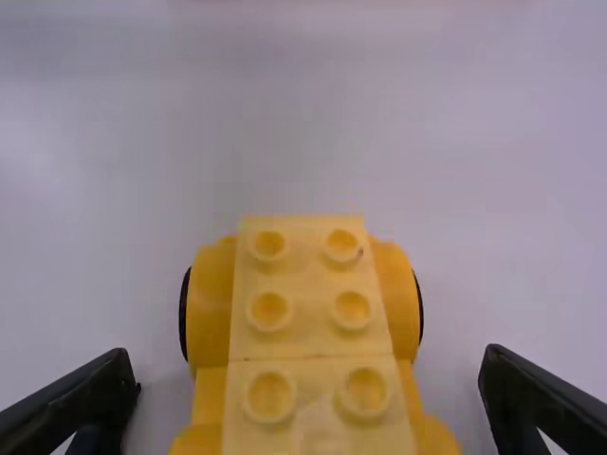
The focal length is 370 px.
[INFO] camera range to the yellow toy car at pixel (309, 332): 7 cm
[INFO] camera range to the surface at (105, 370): 8 cm
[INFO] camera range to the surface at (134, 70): 22 cm
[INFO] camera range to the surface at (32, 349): 11 cm
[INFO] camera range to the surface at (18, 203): 15 cm
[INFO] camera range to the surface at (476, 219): 15 cm
